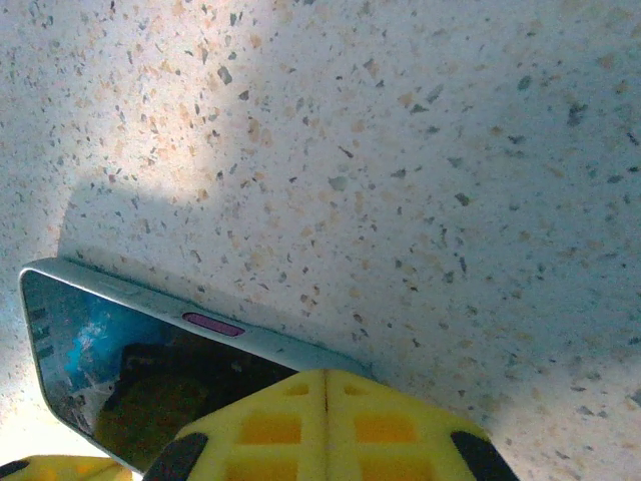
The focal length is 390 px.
Give me the difference in range between the pink button at (211, 324) and the table at (401, 150), the first being farther. In inches, please. Answer in JSON.

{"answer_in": 1.3}

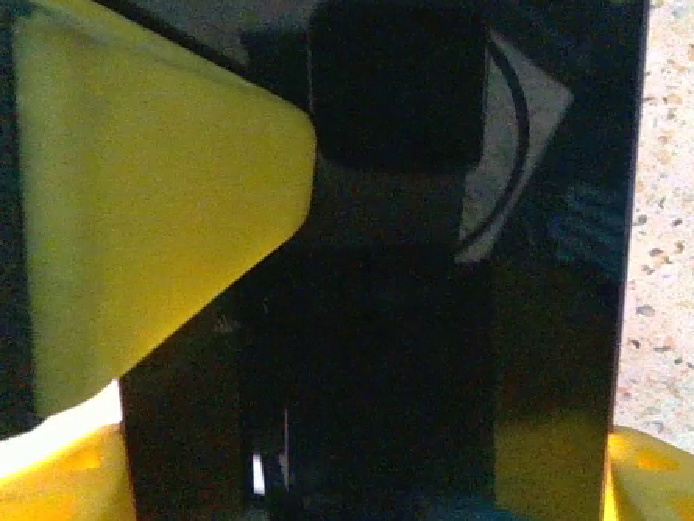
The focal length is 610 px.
Give me the difference in range between the phone at (518, 300) and pixel (14, 329), the first being farther. In inches, please. Answer in JSON.

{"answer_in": 1.2}

